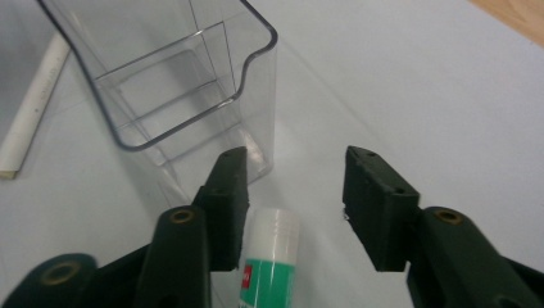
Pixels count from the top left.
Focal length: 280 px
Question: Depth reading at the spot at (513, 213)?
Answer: 0.163 m

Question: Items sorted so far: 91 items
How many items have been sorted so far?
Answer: So far, 91 items have been sorted.

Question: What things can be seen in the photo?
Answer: Clear container, capped tube, white stick, gripper fingers

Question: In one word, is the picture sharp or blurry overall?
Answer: Blurry

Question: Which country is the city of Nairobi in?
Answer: Kenya

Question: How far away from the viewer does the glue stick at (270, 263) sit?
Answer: 0.129 m

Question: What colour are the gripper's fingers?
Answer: The gripper's fingers are black.

